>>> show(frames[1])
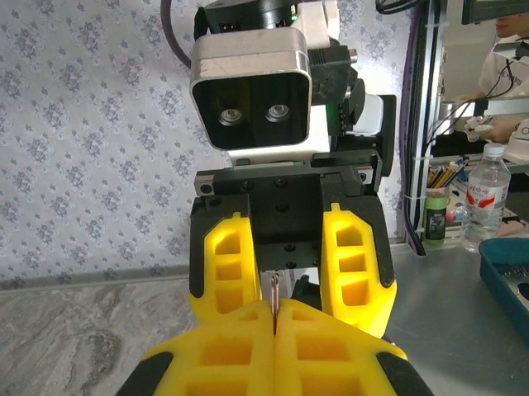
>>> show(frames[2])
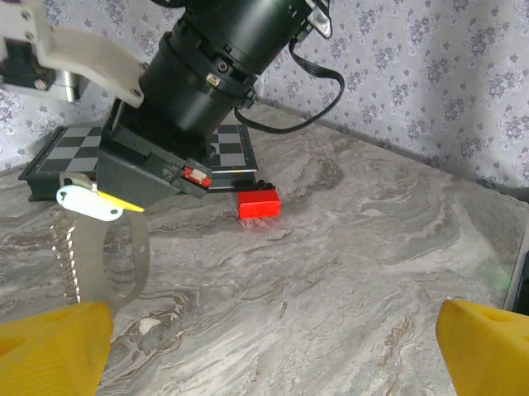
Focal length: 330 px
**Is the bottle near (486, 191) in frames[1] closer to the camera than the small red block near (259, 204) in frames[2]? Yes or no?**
no

